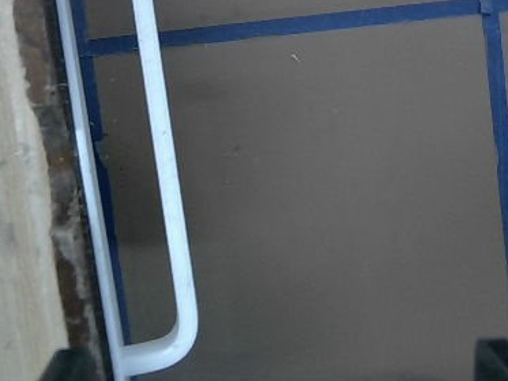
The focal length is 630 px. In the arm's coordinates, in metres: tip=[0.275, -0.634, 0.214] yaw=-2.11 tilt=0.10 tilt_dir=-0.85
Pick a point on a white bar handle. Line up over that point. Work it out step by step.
White bar handle: pixel (145, 357)
Going straight down, the gripper lands at: (244, 223)
Offset right in the image ≈ -0.044 m
Offset up in the image ≈ -0.028 m
Image right, in the arm's axes = (cos(yaw), sin(yaw)) = (cos(-2.11), sin(-2.11)) = (-0.513, -0.858)
Image up, in the arm's axes = (-sin(yaw), cos(yaw)) = (0.858, -0.513)
Move = offset right · image right + offset up · image up = -0.044 · (-0.513, -0.858) + (-0.028) · (0.858, -0.513) = (-0.001, 0.052) m
Goal = tip + move = (0.275, -0.634) + (-0.001, 0.052) = (0.274, -0.582) m
Length of the move = √((-0.001)² + 0.052²) = 0.052 m
Lined up before the move (within 0.02 m)? 0.052 ≥ 0.02, so no
